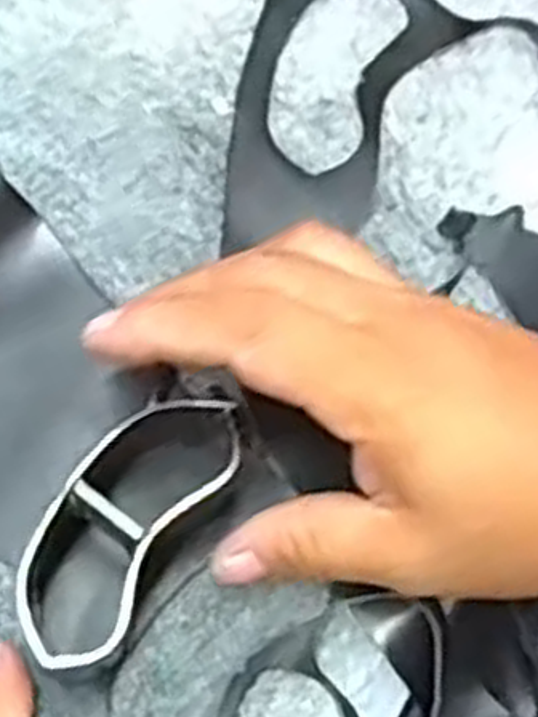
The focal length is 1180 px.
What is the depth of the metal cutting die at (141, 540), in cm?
33.3
